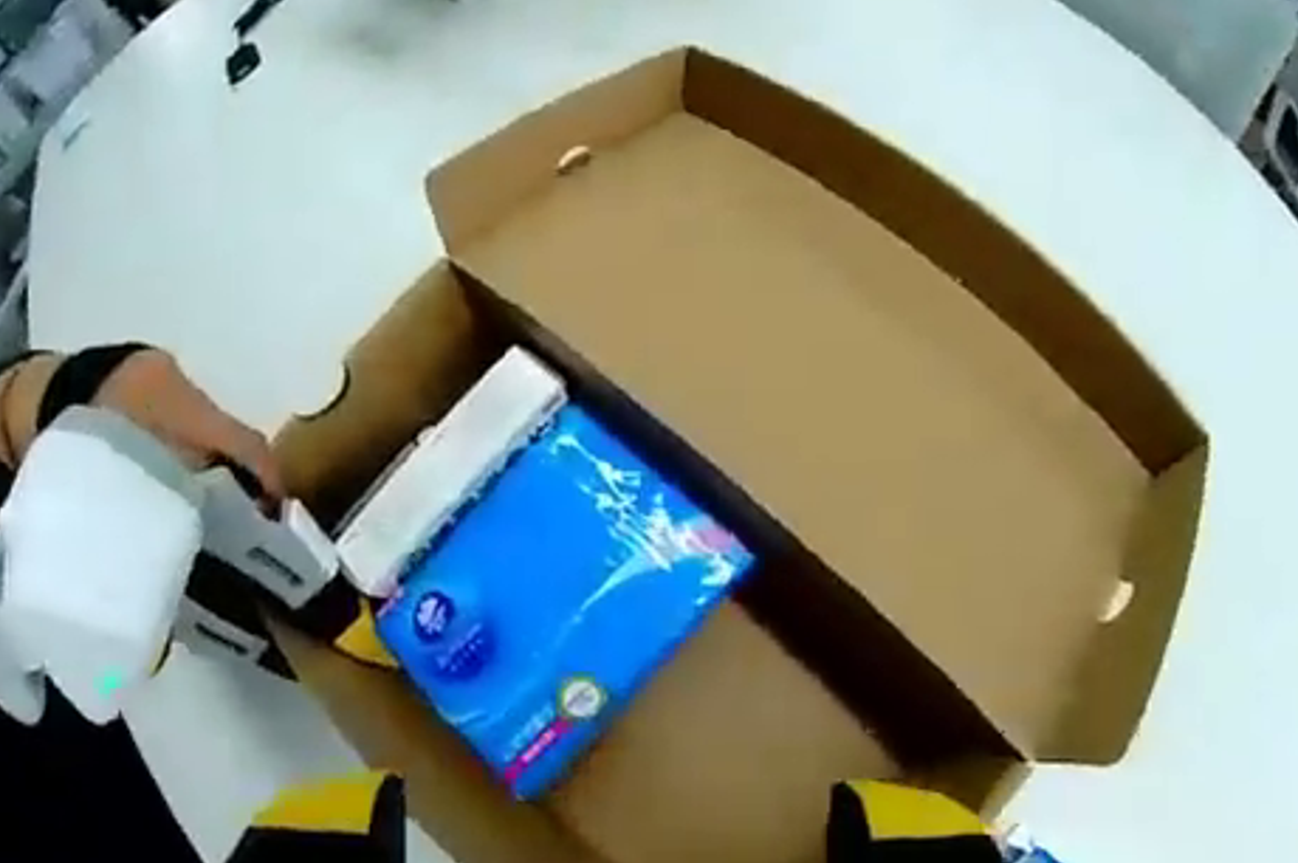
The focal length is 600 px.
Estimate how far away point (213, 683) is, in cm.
30.7
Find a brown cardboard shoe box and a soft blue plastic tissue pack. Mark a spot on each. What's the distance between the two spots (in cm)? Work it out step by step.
Brown cardboard shoe box: at (955, 472), depth: about 18.4 cm
Soft blue plastic tissue pack: at (585, 565), depth: about 21.9 cm
Offset in the image plane: about 13.6 cm
Depth offset = 21.9 - 18.4 = 3.5 cm
Distance = sqrt(offset in the image plane^2 + depth offset^2) = sqrt(13.6^2 + 3.5^2) = 14.0 cm
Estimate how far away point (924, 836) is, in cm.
7.8
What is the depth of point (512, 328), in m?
0.24
